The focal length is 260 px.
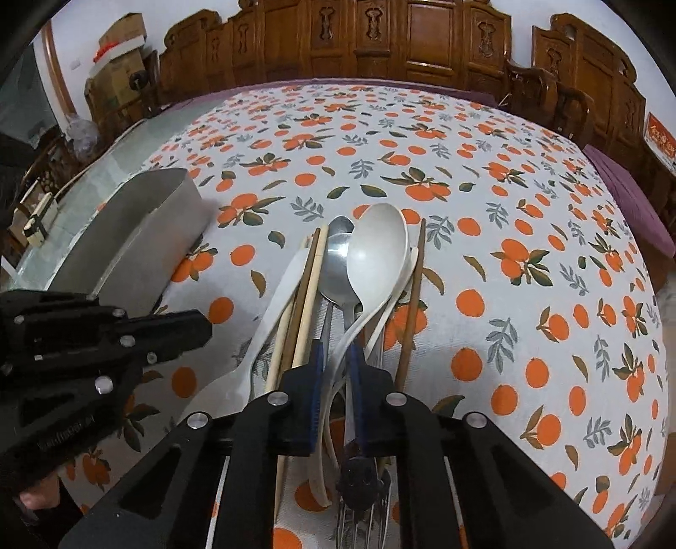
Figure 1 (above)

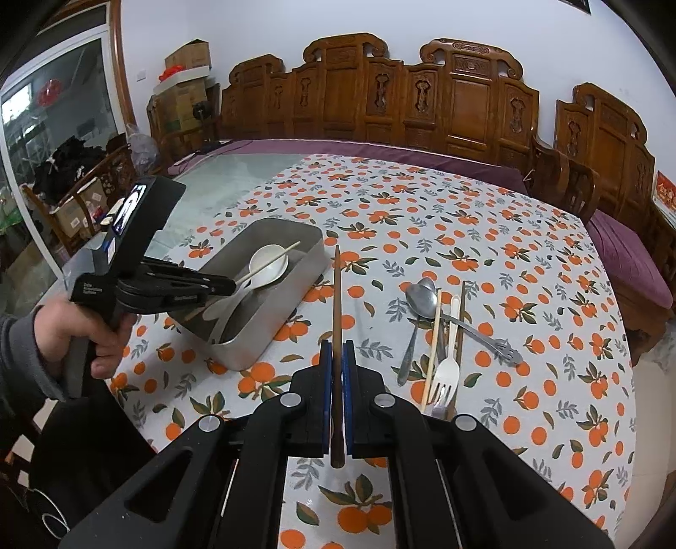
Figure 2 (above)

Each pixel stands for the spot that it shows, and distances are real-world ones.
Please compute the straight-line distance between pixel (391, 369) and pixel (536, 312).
roughly 8.9 in
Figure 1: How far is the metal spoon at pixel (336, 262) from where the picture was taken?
roughly 6.6 in
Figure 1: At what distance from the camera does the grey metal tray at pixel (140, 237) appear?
roughly 5.7 in
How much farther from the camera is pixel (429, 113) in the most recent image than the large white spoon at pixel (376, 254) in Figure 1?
34.4 in
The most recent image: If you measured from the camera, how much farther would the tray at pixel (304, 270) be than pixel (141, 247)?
roughly 6.3 in
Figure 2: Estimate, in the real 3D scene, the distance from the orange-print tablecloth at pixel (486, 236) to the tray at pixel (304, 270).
roughly 12.8 in
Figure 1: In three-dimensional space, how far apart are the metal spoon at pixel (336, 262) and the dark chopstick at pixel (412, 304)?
roughly 2.2 in
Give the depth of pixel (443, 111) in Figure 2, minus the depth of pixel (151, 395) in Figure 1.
33.3 in
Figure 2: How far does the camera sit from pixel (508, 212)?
roughly 18.2 in
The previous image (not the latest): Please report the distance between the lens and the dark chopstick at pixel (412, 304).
roughly 6.2 in
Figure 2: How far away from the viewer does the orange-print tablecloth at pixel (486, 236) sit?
roughly 15.8 in
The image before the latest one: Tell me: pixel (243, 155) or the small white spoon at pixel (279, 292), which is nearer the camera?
the small white spoon at pixel (279, 292)
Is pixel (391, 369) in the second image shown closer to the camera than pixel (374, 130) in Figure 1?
yes
